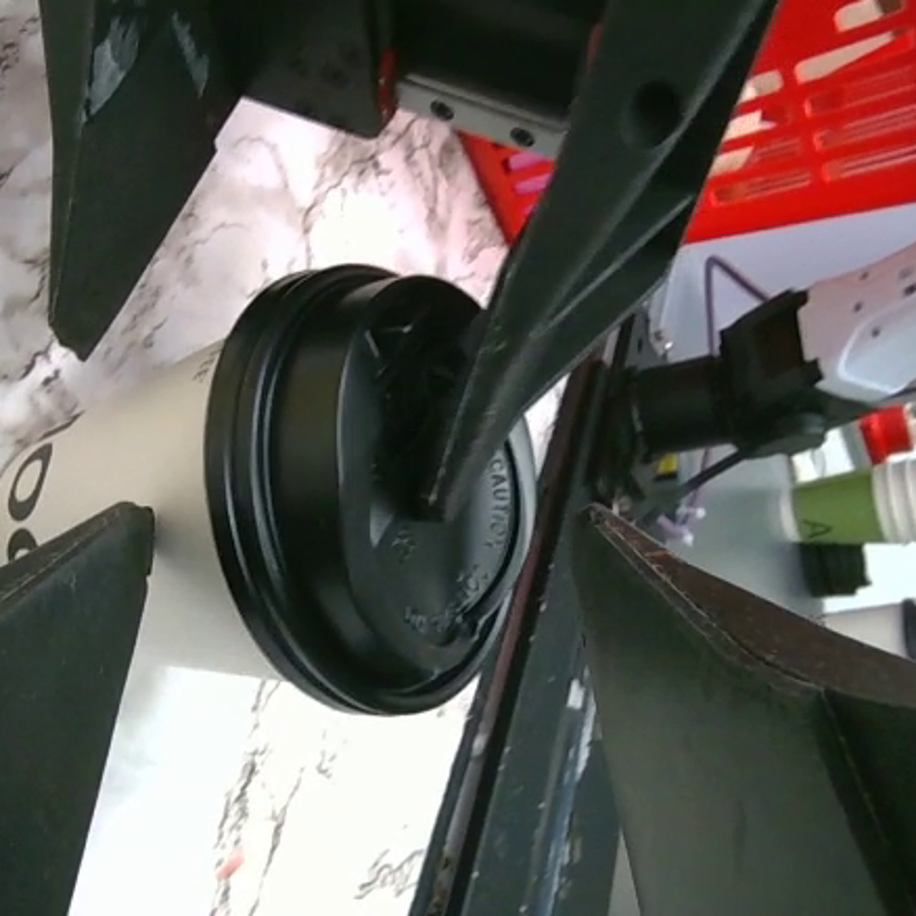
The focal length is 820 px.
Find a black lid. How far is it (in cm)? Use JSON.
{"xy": [371, 601], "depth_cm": 14.3}
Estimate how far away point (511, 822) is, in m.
0.374
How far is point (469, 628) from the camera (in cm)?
17.0
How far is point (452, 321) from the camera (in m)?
0.170
